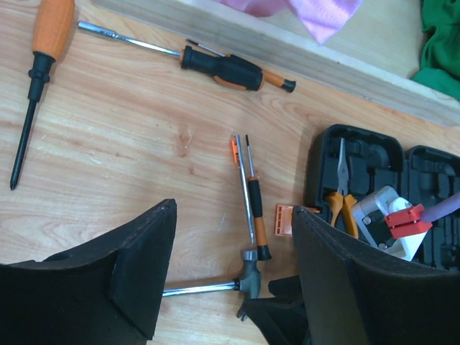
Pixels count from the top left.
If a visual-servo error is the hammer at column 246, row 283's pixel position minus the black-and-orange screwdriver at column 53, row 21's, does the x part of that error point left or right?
right
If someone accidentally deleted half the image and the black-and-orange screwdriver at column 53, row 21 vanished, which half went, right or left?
left
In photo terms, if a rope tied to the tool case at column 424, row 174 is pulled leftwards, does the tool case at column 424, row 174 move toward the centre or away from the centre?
toward the centre
